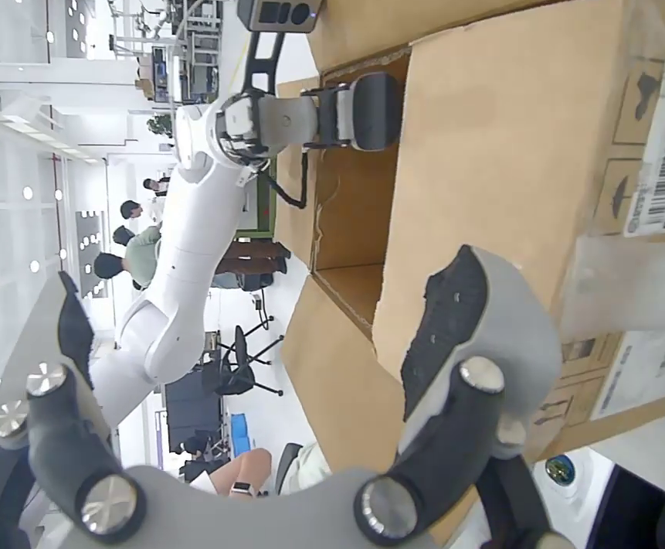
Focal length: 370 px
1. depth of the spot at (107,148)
Approx. 595.3 cm
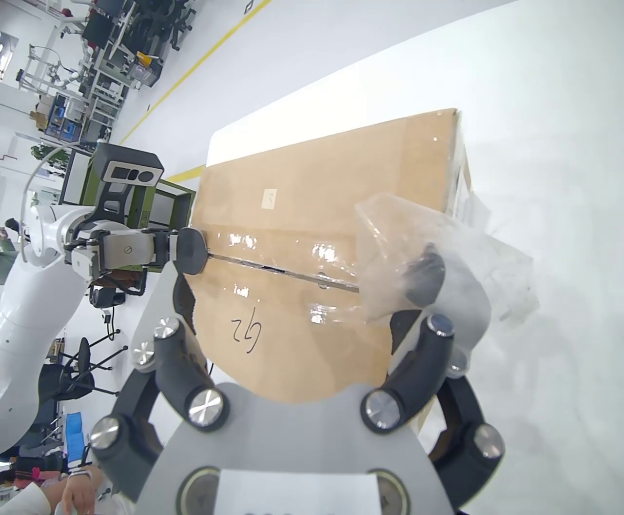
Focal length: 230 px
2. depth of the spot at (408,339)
Approx. 7.6 cm
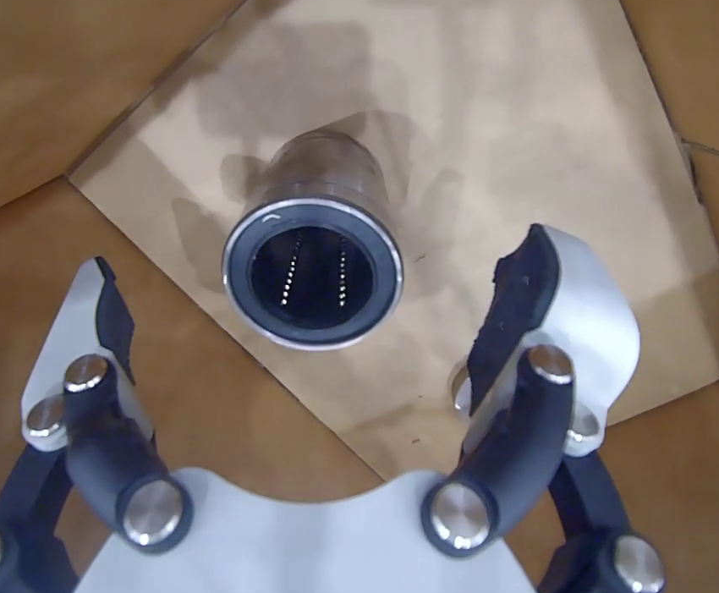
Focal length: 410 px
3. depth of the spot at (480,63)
Approx. 13.8 cm
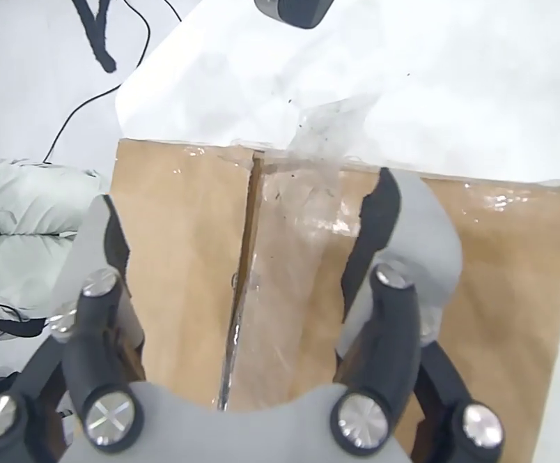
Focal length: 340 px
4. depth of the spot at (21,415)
Approx. 6.4 cm
